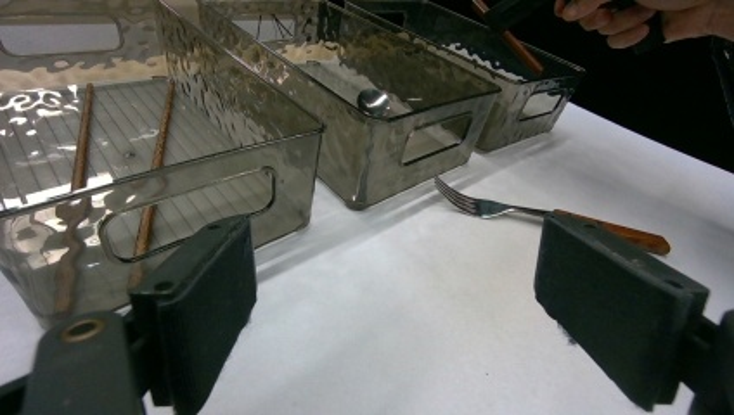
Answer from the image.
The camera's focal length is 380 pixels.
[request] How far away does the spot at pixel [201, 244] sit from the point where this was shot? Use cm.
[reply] approximately 8.1 cm
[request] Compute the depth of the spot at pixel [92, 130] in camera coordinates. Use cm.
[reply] approximately 29.2 cm
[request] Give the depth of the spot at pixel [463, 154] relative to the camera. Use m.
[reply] approximately 0.342 m
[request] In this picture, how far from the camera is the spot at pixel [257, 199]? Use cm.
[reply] approximately 26.6 cm
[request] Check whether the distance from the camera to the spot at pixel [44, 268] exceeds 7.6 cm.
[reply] yes
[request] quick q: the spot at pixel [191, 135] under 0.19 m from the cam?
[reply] no
